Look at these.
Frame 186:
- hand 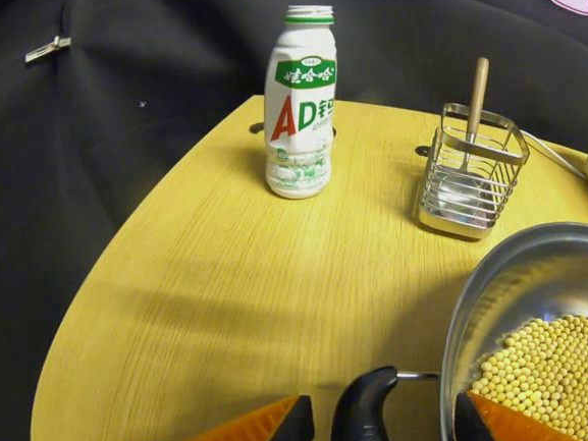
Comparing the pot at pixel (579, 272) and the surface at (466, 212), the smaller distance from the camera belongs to the pot at pixel (579, 272).
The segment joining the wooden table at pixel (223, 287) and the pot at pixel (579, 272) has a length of 10.5 in.
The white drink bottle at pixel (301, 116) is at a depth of 9.8 in.
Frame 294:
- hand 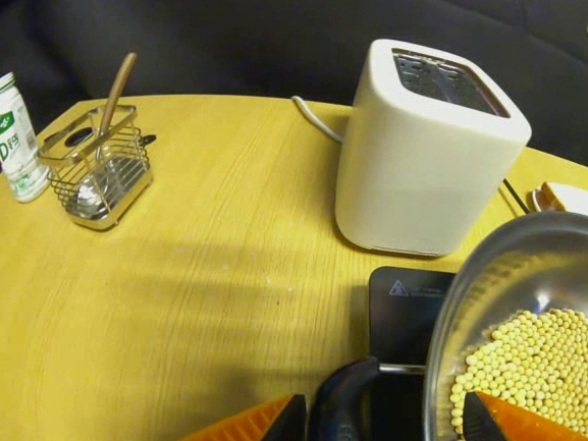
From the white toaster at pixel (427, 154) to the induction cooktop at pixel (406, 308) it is 4.8 in.
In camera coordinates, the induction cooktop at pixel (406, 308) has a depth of 8.0 in.
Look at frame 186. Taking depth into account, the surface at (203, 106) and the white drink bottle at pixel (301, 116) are 16.6 in apart.
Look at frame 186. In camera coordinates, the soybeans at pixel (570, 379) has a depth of 5.3 in.
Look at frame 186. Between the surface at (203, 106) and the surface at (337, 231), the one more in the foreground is the surface at (337, 231).
